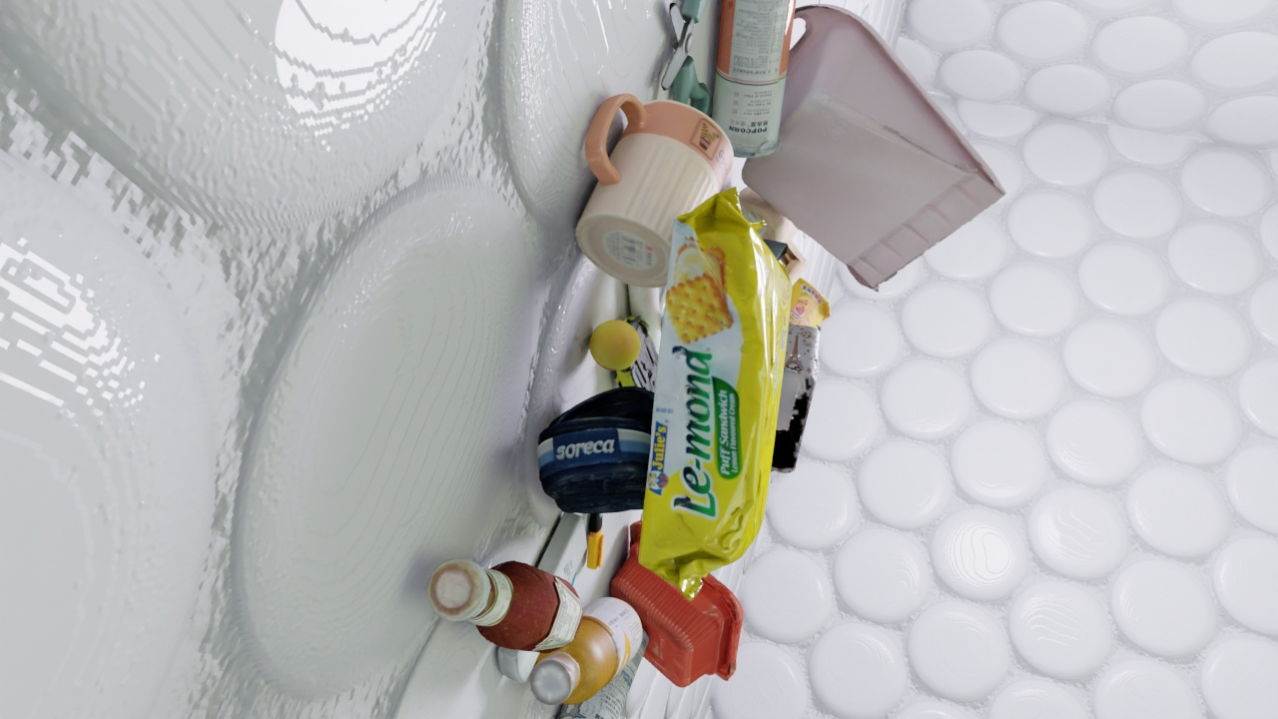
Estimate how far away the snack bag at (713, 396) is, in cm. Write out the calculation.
Edge pixels: (737, 190), (693, 599)
True size ≈ 27.5 cm
Apparent size = sqrt((737 - 693)^2 + (599 - 190)^2) = 411 px
Focal length ≈ 920 px
Distance from the camera = focal length * true size / apparent size = 920 * 27.5 / 411 = 61.6 cm
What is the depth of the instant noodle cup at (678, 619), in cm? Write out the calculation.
Edge pixels: (613, 577), (734, 669)
True size ≈ 17.1 cm
Apparent size = sqrt((734 - 613)^2 + (669 - 577)^2) = 152 px
Distance from the camera = focal length * true size / apparent size = 920 * 17.1 / 152 = 103.5 cm
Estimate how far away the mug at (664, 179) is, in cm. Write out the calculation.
Edge pixels: (682, 103), (599, 269)
True size ≈ 12.8 cm
Apparent size = sqrt((682 - 599)^2 + (269 - 103)^2) = 186 px
Distance from the camera = focal length * true size / apparent size = 920 * 12.8 / 186 = 63.3 cm
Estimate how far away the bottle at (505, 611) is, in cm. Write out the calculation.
Edge pixels: (430, 578), (578, 625)
True size ≈ 10.2 cm
Apparent size = sqrt((578 - 430)^2 + (625 - 578)^2) = 155 px
Distance from the camera = focal length * true size / apparent size = 920 * 10.2 / 155 = 60.5 cm
